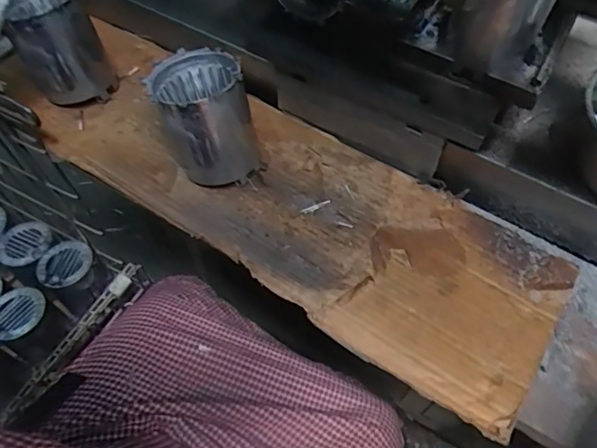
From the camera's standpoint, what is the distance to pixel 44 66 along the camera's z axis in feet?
2.016

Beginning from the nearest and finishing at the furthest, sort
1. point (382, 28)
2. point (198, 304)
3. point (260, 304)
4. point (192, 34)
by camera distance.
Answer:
point (382, 28) < point (192, 34) < point (198, 304) < point (260, 304)

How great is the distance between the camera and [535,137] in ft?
1.835

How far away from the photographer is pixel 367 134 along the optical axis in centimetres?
59.6

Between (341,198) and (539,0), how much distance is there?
0.272 meters

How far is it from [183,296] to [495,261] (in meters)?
0.437

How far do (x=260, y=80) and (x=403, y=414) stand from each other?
0.812 meters

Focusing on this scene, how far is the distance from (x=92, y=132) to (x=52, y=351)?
0.377 m

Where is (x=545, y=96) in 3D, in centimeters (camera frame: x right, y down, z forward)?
(29.2, -15.0, 59.4)

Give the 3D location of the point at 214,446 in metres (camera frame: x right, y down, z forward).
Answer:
(-0.091, 0.242, 0.565)

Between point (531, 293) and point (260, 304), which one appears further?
point (260, 304)

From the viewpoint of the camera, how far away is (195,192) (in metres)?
0.577

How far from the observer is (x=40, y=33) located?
0.561 metres

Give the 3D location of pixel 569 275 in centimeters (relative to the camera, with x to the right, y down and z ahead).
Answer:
(28.5, 5.4, 52.7)

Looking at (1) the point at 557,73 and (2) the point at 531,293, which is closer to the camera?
(2) the point at 531,293

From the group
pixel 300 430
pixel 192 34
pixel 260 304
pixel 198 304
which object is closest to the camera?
pixel 300 430

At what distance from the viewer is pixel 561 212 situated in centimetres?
54.7

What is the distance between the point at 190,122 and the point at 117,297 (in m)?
0.470

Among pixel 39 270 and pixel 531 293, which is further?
pixel 39 270

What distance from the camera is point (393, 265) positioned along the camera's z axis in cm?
52.7

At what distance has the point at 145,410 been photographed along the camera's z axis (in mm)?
576

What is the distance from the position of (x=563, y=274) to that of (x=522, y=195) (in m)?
0.096

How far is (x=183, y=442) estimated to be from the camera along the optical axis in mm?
561
